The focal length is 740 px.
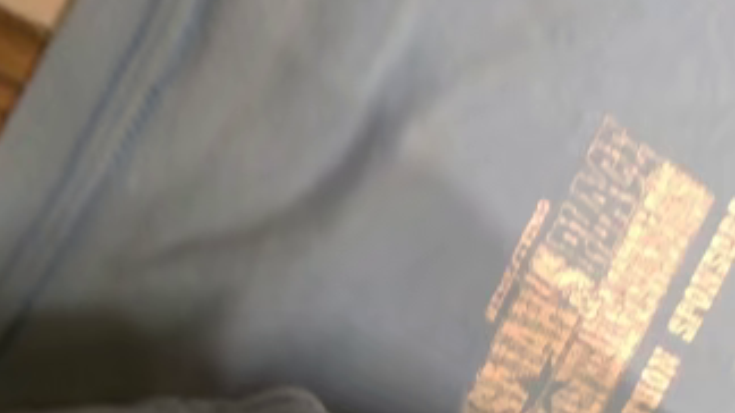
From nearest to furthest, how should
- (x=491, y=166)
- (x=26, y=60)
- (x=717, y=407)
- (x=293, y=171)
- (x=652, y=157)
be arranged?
(x=26, y=60)
(x=293, y=171)
(x=491, y=166)
(x=652, y=157)
(x=717, y=407)

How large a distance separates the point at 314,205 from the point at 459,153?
0.040m

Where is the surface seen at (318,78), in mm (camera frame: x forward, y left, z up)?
(167, 11, 28)

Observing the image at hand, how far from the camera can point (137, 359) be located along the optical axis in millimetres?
160

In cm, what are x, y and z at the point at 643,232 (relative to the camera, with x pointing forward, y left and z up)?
(21.5, -7.8, -0.8)

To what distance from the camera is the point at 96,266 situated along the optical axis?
153 mm

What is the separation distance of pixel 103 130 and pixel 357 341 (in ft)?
0.257

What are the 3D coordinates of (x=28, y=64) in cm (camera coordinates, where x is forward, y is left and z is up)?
(14.3, 6.6, 2.7)

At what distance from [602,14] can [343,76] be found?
72mm

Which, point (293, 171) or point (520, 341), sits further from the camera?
point (520, 341)

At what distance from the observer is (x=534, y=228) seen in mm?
199

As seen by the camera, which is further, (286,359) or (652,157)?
(652,157)

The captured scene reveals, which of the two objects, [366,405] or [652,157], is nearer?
[366,405]

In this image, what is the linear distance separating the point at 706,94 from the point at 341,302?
12.0cm

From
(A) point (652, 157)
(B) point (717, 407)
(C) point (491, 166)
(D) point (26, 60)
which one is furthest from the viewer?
(B) point (717, 407)

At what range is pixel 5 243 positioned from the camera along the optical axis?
14.5 centimetres

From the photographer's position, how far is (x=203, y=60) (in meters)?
0.156

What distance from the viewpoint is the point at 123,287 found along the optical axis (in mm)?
156

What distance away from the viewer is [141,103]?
15.2 cm

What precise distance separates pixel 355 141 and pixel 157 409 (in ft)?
0.248

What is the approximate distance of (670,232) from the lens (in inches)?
8.62

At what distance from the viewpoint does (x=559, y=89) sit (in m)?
0.195
